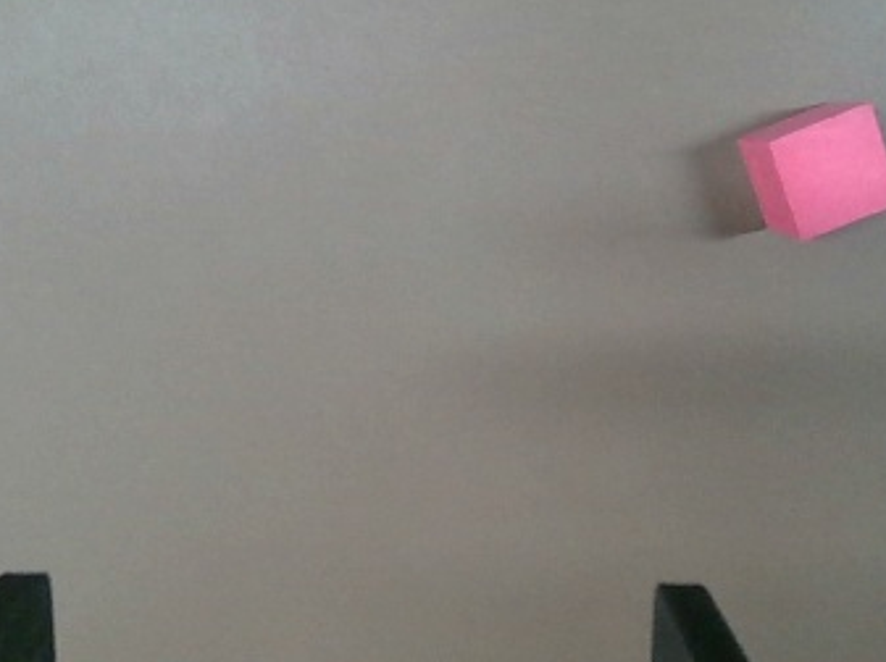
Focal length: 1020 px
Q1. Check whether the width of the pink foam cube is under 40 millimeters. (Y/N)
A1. N.

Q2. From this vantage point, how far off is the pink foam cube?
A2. 558 millimeters.

